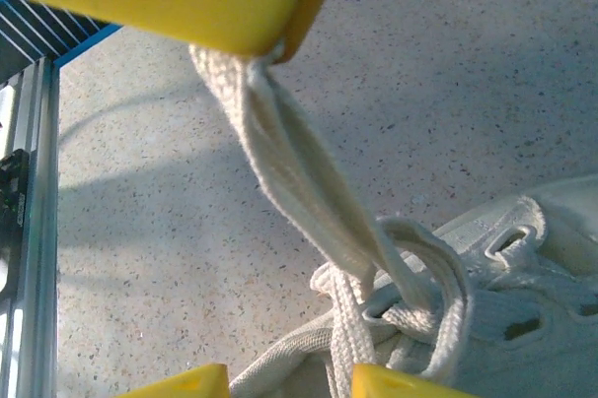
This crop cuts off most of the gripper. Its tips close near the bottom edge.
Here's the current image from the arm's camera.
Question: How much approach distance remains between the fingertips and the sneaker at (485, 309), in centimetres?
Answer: Around 3 centimetres forward.

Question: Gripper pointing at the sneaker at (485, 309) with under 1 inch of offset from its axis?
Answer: nope

